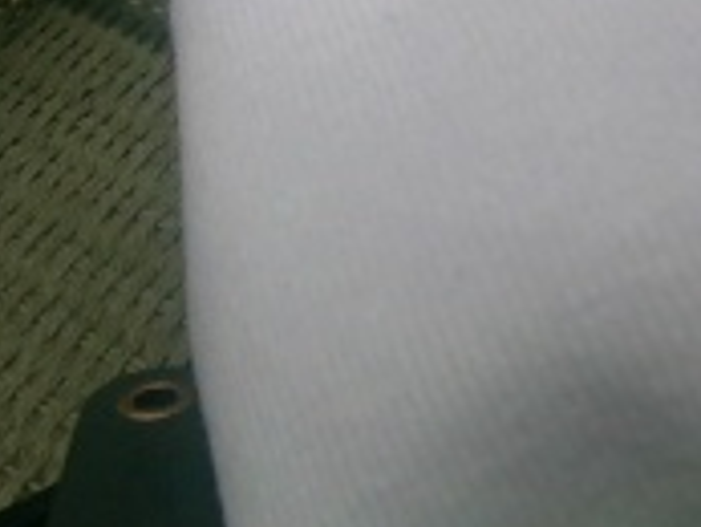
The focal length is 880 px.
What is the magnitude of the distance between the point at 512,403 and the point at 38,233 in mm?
334

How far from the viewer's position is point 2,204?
1.204 feet

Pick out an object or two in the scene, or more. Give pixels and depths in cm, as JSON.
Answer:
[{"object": "white cloth", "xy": [694, 192], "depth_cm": 4.6}]

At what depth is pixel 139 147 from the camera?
1.236 feet

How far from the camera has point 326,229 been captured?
0.179 feet

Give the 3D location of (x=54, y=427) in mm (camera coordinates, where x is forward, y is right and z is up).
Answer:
(317, -98, -54)

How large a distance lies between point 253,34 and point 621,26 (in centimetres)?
2.3

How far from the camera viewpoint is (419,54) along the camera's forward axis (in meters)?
0.052

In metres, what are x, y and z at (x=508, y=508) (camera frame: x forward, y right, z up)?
(0.054, 0.010, -0.015)

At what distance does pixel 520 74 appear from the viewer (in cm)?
5.0

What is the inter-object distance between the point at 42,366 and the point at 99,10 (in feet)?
0.588

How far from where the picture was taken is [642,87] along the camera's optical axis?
1.88 inches

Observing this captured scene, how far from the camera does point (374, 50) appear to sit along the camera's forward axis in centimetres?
5.3

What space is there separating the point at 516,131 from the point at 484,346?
0.041ft

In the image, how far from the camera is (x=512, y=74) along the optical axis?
0.050 metres
